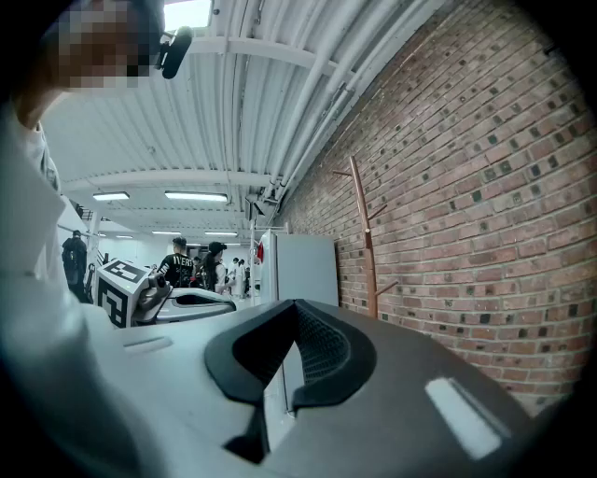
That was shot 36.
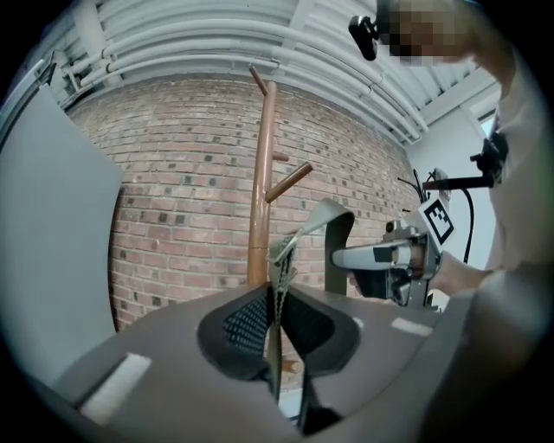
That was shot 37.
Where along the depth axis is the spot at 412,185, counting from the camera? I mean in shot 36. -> 0.58 m
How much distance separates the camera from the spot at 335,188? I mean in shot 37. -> 0.70 m
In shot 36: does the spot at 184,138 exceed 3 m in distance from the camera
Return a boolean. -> false
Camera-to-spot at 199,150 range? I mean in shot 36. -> 1.71 m
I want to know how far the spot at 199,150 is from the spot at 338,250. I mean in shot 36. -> 2.42 m
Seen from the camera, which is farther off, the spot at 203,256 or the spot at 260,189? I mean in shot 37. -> the spot at 203,256
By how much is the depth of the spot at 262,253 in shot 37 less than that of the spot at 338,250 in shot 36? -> 1.01 m
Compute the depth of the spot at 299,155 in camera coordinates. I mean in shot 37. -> 0.67 m
